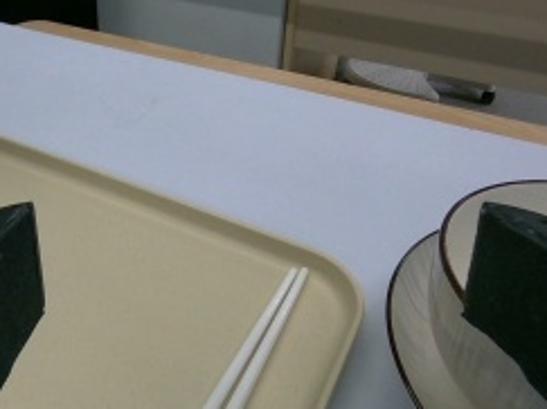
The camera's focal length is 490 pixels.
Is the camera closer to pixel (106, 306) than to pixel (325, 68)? yes
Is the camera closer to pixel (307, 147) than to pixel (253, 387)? no
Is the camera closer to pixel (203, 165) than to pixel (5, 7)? yes
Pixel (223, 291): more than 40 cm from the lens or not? no
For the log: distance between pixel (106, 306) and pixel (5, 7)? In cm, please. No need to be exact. roughly 128 cm
